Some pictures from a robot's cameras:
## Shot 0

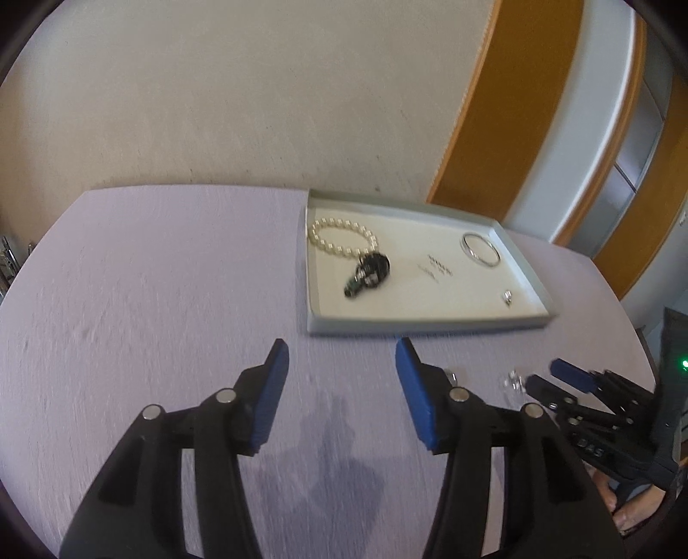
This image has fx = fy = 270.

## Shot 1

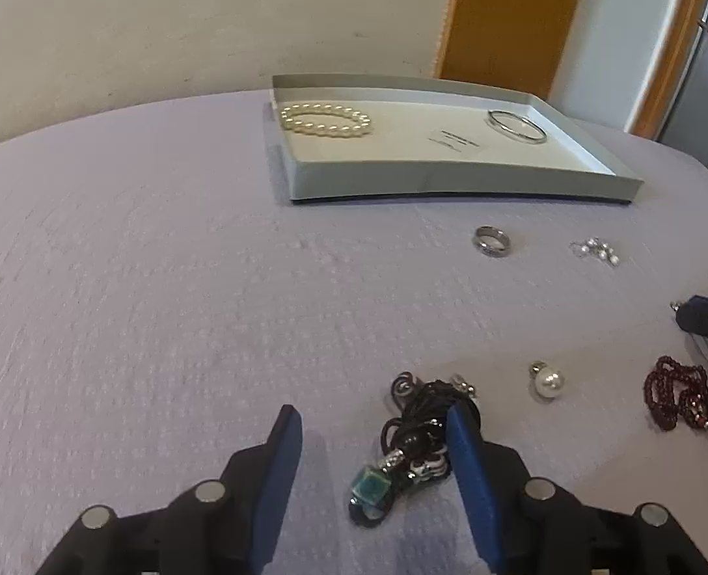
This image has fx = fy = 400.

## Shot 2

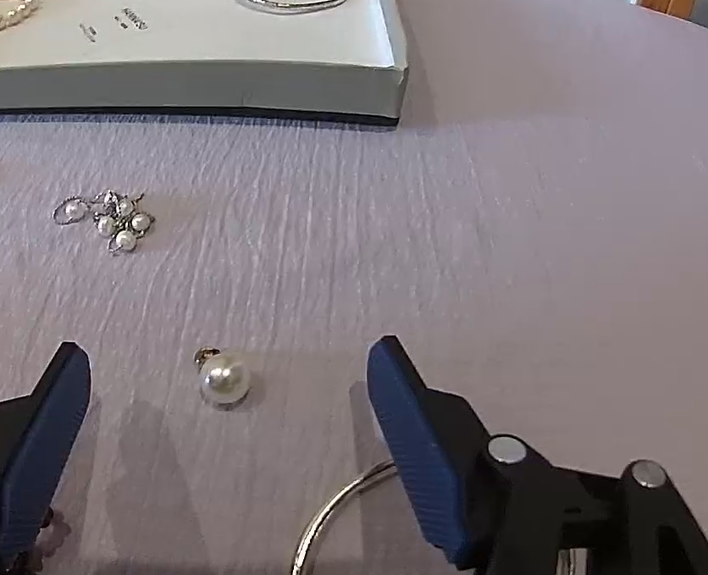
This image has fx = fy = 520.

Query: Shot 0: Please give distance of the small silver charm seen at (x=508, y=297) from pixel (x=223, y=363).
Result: 0.313 metres
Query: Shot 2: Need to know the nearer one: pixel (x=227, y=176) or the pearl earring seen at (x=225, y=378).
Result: the pearl earring seen at (x=225, y=378)
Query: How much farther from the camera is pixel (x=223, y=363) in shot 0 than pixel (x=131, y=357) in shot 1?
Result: 0.023 metres
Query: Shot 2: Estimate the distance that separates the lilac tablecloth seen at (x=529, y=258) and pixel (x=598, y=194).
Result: 0.057 metres
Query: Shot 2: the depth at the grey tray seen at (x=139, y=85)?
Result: 0.184 metres
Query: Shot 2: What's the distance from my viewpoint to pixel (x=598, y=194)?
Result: 0.203 metres
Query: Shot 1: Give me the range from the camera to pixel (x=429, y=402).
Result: 0.132 metres
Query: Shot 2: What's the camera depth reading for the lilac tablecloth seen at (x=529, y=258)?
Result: 0.178 metres
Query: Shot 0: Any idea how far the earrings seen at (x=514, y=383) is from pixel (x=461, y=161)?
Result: 0.304 metres
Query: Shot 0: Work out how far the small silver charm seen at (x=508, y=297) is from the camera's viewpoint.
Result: 0.278 metres
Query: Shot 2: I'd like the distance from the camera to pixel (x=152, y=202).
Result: 0.172 metres
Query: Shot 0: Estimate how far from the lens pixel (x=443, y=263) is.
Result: 0.299 metres
